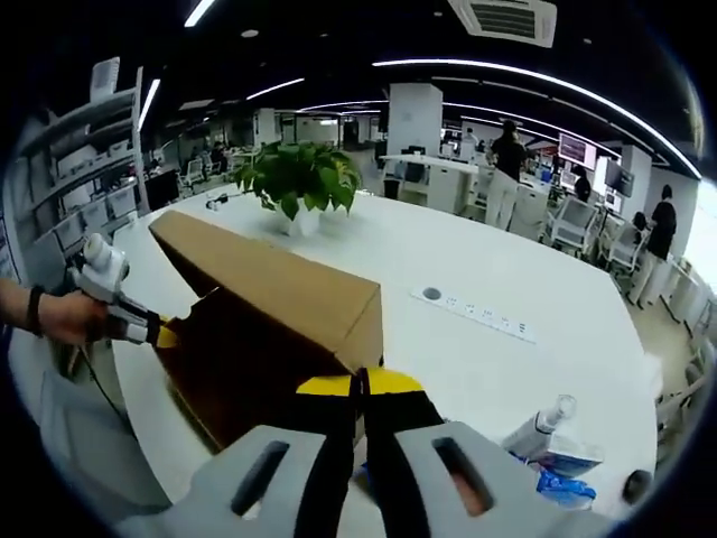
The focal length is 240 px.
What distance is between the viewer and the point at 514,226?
2359 millimetres

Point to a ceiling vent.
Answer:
(504, 16)

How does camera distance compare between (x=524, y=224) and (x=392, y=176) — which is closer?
(x=524, y=224)

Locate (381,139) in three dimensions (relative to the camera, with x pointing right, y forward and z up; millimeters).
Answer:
(540, 5310, 3132)

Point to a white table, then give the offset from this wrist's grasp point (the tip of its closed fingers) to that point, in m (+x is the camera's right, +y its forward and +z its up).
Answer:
(528, 280), offset (0.457, 0.408, 0.011)

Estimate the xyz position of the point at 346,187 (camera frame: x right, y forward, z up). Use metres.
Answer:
(-0.038, 0.656, 0.222)

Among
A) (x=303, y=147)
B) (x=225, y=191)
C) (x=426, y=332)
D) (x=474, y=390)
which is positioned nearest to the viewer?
(x=474, y=390)

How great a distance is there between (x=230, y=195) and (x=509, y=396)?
1.517m

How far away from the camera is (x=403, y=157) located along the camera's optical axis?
3405 mm

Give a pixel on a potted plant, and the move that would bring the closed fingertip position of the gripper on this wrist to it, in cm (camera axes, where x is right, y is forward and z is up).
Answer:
(297,179), offset (-17.8, 46.0, 28.2)

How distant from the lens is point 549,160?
4005 millimetres

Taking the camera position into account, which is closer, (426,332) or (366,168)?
(426,332)

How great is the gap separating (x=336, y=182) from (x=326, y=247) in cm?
18.4

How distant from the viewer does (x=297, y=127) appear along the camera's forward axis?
540.3 centimetres

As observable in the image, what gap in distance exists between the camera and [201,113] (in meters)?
4.070

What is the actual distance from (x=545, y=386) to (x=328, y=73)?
19.415 feet

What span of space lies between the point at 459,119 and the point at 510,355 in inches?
260.98

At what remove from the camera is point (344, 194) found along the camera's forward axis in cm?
64.6

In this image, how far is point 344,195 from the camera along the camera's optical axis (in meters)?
0.647

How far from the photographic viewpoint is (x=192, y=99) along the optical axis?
11.251ft
